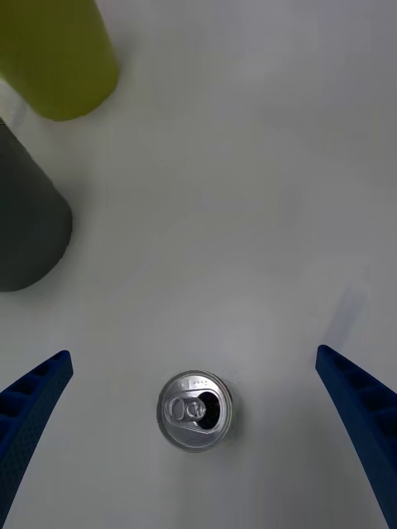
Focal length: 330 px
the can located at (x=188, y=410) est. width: 54 mm
